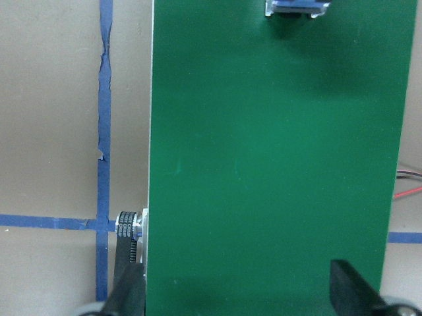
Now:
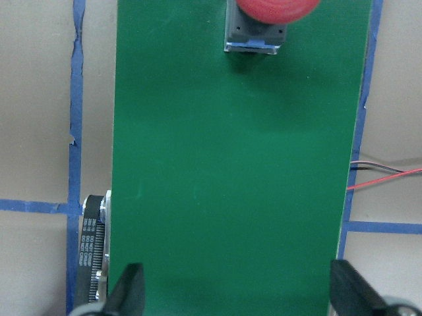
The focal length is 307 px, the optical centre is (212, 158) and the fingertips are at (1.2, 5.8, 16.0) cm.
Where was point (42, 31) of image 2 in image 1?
[70, 46]
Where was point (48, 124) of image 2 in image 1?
[76, 139]
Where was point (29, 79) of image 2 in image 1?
[57, 95]
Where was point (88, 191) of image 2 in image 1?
[117, 207]
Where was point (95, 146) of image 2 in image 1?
[123, 161]
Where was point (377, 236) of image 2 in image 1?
[415, 247]
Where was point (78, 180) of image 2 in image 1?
[106, 195]
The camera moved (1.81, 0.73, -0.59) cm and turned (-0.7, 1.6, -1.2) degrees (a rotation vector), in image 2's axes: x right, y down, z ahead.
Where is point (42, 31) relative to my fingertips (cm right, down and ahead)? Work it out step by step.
Same point in image 1: (70, 46)
Lens distortion: small
With the camera's turn undone = (70, 46) rotated by (0.7, -1.6, 1.2) degrees = (61, 37)
Parallax in x = 61 - 42 = 19 px
Pixels from centre = 61 - 212 = -151 px
Depth = (focal length * move right - pixels from centre * move ahead) / parallax = (307 * 1.81 - (-151) * (-0.59)) / 19 = (555.67 - 89.09) / 19 = 466.58 / 19 = 24.6 cm
Right of the camera = (x - centre x) * depth / focal length = (42 - 212) * 24.6 / 307 = -13.6 cm
Down from the camera = (y - centre y) * depth / focal length = (31 - 158) * 24.6 / 307 = -10.2 cm
Offset = (right, down, depth) - fingertips = (-13.6, -10.2, 24.6) - (1.2, 5.8, 16.0) = (-14.8, -16.0, 8.6) cm
Would the fingertips close on that exact spot? no
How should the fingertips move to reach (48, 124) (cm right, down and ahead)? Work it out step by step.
Same point in image 1: (76, 139)
Lens distortion: small
With the camera's turn undone = (76, 139) rotated by (0.7, -1.6, 1.2) degrees = (66, 132)
Parallax in x = 66 - 48 = 18 px
Pixels from centre = 66 - 212 = -146 px
Depth = (focal length * move right - pixels from centre * move ahead) / parallax = (307 * 1.81 - (-146) * (-0.59)) / 18 = (555.67 - 86.14) / 18 = 469.53 / 18 = 26.1 cm
Right of the camera = (x - centre x) * depth / focal length = (48 - 212) * 26.1 / 307 = -13.9 cm
Down from the camera = (y - centre y) * depth / focal length = (124 - 158) * 26.1 / 307 = -2.9 cm
Offset = (right, down, depth) - fingertips = (-13.9, -2.9, 26.1) - (1.2, 5.8, 16.0) = (-15.1, -8.7, 10.1) cm
Would the fingertips close on that exact spot? no
